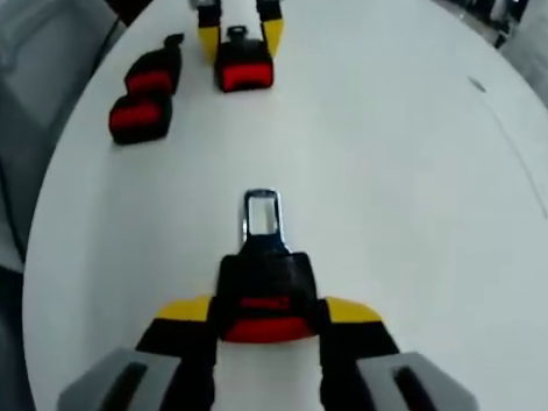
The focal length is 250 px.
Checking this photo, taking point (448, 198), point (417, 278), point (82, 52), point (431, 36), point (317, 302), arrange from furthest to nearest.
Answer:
point (431, 36) → point (82, 52) → point (448, 198) → point (417, 278) → point (317, 302)

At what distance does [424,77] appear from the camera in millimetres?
264

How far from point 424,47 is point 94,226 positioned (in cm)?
54.8

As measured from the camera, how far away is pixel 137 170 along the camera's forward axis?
0.550ft

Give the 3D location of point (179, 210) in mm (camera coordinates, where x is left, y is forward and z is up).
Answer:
(63, 156, -4)

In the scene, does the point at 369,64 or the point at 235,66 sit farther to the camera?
the point at 369,64

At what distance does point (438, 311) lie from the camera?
13.4 cm

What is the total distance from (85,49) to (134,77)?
205 mm

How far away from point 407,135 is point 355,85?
7.9cm

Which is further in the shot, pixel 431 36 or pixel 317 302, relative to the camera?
pixel 431 36

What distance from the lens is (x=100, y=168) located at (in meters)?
0.17

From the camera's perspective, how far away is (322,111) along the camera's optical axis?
207 millimetres

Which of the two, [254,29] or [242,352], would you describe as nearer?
[242,352]

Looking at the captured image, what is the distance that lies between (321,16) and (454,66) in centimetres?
26.5

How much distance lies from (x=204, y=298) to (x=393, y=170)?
0.17m

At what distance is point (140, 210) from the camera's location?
0.15 metres

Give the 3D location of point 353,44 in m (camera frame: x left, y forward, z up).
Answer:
(-0.116, 0.281, 0.224)

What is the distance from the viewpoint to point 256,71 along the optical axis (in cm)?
19.2

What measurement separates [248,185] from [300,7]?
39.8cm

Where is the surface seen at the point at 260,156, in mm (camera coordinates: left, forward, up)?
(10, 179, 36)

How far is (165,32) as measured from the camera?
0.28m

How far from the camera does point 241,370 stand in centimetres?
11.5

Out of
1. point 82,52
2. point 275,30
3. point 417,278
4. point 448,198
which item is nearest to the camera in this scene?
point 417,278
